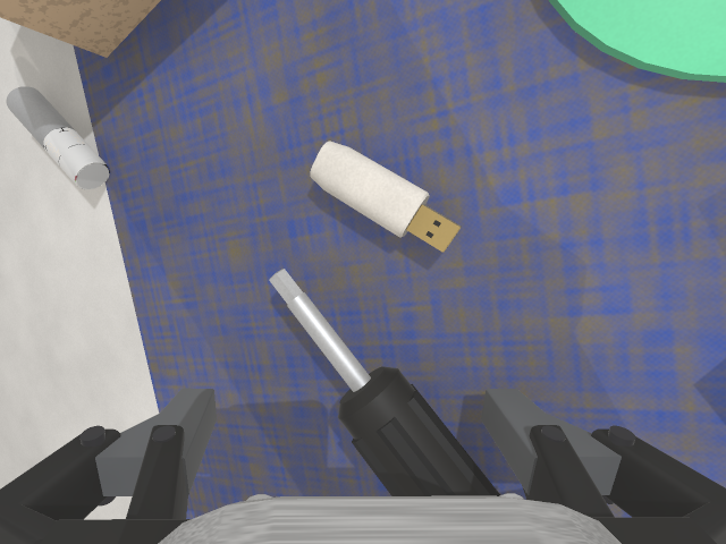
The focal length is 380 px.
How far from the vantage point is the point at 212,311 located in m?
0.143

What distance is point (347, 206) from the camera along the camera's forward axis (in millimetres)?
120

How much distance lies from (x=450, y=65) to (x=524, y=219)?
0.151 ft

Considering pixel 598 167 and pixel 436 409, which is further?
pixel 436 409

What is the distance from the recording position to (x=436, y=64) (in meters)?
0.106

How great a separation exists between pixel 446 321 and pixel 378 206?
4.0 centimetres

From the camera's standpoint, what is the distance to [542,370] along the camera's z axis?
111mm

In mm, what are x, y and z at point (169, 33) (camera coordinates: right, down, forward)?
(-70, -86, 128)

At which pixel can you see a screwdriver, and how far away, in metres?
[389,417], 0.103 metres

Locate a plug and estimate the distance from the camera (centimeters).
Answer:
(380, 195), 10.5 centimeters

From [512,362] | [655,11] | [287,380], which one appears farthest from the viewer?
[287,380]

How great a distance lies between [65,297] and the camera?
0.561ft

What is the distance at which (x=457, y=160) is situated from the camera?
0.108 m

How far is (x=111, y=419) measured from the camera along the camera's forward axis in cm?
17.5

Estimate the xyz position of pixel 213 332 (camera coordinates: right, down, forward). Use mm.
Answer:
(-60, 25, 145)

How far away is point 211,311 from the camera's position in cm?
14.3

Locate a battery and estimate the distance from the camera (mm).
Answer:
(58, 137), 136 mm

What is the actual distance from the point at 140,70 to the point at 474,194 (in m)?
0.131

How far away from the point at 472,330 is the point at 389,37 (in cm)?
8.7
